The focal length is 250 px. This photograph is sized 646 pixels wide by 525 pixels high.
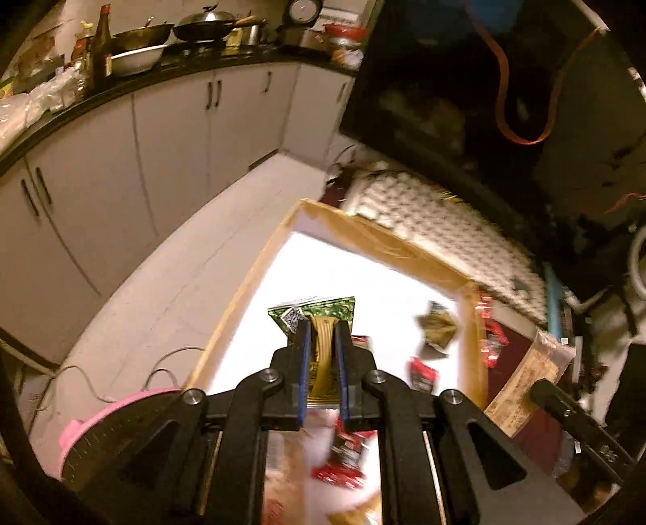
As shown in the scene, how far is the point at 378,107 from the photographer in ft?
0.991

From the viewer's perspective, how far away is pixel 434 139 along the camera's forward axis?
30.5cm

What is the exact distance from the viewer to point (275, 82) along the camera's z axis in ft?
3.470

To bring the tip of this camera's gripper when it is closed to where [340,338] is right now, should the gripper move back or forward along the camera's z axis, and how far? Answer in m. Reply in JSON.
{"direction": "back", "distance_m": 0.025}

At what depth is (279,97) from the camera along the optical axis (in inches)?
46.68

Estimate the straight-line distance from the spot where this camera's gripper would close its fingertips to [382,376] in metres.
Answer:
0.059

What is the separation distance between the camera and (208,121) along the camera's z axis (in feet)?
2.743

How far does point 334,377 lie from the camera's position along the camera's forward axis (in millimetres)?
106

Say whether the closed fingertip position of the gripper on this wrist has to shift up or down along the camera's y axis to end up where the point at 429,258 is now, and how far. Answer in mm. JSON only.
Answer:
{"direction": "up", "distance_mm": 44}

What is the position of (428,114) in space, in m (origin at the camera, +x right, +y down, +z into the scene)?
(0.153, -0.215, 0.281)

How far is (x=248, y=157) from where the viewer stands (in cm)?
130.5

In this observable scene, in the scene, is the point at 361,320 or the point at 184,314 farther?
the point at 184,314

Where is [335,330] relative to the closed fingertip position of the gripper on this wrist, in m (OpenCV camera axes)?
(0.007, -0.005, -0.016)

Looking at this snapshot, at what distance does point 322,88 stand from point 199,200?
972 mm

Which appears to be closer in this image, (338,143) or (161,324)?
(161,324)

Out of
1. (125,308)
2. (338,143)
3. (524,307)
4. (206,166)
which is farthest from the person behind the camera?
(338,143)

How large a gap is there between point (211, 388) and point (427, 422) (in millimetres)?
150

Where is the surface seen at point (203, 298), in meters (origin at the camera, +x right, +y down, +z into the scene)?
(-0.471, 0.125, 0.920)

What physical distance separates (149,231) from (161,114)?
483 millimetres

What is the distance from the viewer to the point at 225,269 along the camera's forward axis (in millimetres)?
1023

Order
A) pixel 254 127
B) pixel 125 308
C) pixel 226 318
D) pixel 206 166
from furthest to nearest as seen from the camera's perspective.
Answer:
pixel 254 127, pixel 206 166, pixel 125 308, pixel 226 318

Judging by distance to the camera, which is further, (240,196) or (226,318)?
(240,196)

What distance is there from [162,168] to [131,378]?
31.11 inches

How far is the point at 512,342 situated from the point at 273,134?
1.576 m

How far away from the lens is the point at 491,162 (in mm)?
289

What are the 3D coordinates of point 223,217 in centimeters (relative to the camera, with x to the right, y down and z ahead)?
(-49.2, -24.9, 117.9)

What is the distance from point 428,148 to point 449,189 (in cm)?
7.8
